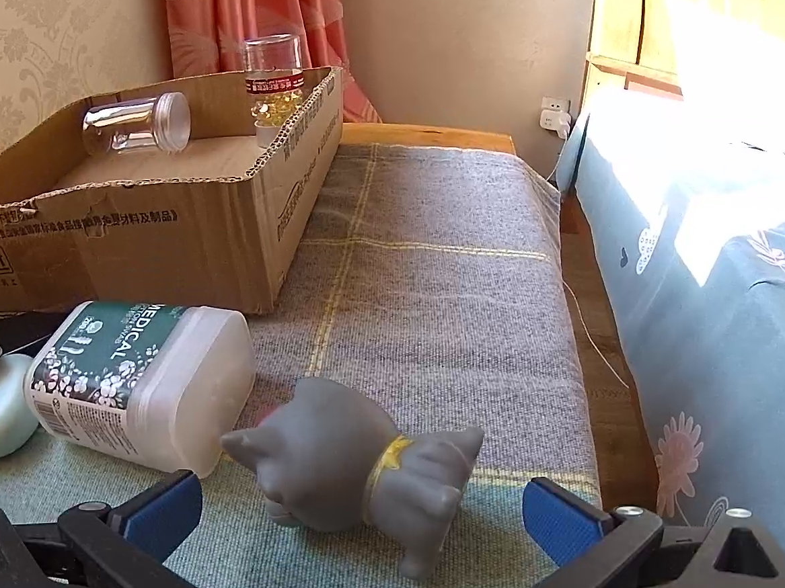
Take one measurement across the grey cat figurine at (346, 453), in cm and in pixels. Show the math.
Real size: about 4.5 cm
Edge pixels: (317, 530), (368, 399)
Size in pixels = sqrt((368 - 317)^2 + (530 - 399)^2) = 141 px
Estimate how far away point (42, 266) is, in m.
0.227
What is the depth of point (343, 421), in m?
0.153
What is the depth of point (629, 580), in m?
0.071
